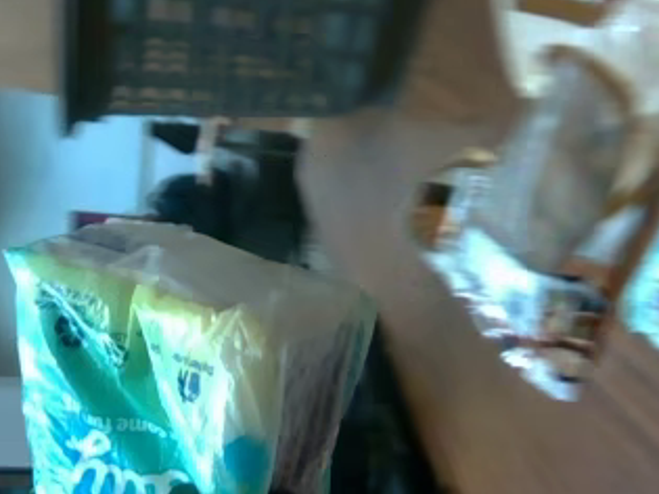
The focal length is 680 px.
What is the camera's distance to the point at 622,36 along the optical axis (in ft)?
0.838

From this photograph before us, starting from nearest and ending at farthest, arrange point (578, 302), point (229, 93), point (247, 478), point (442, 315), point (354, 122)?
1. point (247, 478)
2. point (578, 302)
3. point (442, 315)
4. point (229, 93)
5. point (354, 122)

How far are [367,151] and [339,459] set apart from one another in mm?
314

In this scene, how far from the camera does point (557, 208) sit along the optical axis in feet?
0.976

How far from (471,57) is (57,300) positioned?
423 millimetres

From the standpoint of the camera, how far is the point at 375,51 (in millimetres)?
564

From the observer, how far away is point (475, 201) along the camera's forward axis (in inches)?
13.70

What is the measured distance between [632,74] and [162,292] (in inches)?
8.83

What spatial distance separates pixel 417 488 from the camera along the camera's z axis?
0.443m

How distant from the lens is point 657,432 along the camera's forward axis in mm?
273

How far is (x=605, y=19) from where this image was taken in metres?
0.258

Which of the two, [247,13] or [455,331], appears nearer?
[455,331]

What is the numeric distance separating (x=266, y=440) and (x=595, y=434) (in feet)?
0.855

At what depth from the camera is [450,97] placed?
0.501 meters

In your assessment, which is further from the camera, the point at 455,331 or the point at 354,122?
the point at 354,122

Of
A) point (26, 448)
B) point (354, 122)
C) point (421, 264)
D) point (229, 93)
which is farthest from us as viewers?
point (354, 122)

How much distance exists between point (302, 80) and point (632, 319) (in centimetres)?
36.5

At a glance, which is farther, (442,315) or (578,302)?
(442,315)

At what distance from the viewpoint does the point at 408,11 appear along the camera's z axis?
0.552 meters

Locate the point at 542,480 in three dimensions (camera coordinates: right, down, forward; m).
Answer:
(0.102, 0.113, 0.337)

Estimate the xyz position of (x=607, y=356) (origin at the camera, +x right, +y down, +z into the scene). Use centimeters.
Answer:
(11.9, 4.8, 30.7)

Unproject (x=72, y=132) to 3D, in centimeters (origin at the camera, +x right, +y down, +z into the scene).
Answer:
(-21.0, -9.3, 53.7)

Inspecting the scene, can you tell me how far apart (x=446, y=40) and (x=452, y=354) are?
0.777 feet
